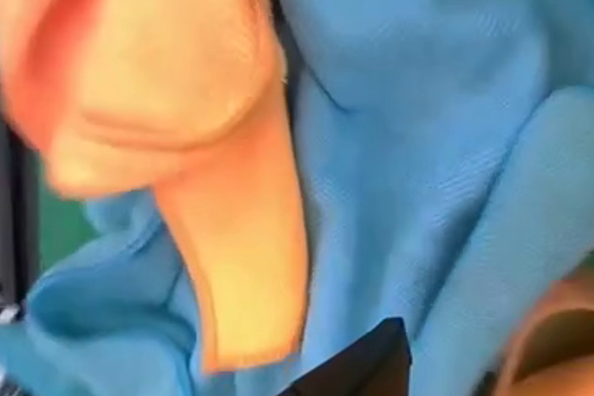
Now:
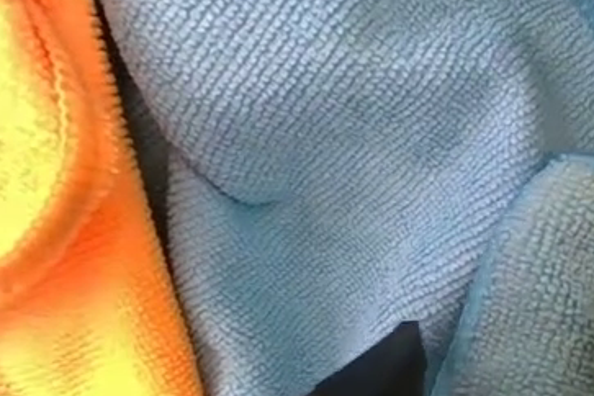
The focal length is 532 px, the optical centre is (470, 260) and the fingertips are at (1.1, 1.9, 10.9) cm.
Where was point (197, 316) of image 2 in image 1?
[309, 182]
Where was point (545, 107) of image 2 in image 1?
[555, 58]
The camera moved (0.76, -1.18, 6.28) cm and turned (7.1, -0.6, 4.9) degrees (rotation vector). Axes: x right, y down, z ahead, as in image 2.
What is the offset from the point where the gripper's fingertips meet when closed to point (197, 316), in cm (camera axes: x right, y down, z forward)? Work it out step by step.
In image 1: (309, 182)
Lens distortion: small
With the camera's turn undone = (309, 182) rotated by (-7.1, 0.6, -4.9) degrees = (313, 262)
Shift in x = 313 - 197 = 116 px
Pixels from centre = 313 - 470 = -157 px
Depth = (focal length * move right - pixels from centre * move ahead) / shift = (532 * 0.76 - (-157) * 6.28) / 116 = (404.32 - (-985.96)) / 116 = 1390.28 / 116 = 12.0 cm
Right of the camera = (x - centre x) * depth / focal length = (197 - 470) * 12.0 / 532 = -6.2 cm
Down from the camera = (y - centre y) * depth / focal length = (316 - 260) * 12.0 / 532 = 1.3 cm
From the fingertips = (right, down, depth) - fingertips = (-6.2, 1.3, 12.0) - (1.1, 1.9, 10.9) = (-7.3, -0.6, 1.1) cm
Would the fingertips close on that exact spot? no
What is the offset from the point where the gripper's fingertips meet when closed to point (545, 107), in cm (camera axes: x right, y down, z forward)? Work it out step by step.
In image 1: (555, 58)
Lens distortion: small, but there's too little parallax to triangulate reliably
Estimated depth: about 10.5 cm
Right of the camera = (x - centre x) * depth / focal length = (545 - 470) * 10.5 / 532 = 1.5 cm
Down from the camera = (y - centre y) * depth / focal length = (107 - 260) * 10.5 / 532 = -3.0 cm
From the fingertips = (right, down, depth) - fingertips = (1.5, -3.0, 10.5) - (1.1, 1.9, 10.9) = (0.4, -4.9, -0.4) cm
Would the fingertips close on that exact spot? no
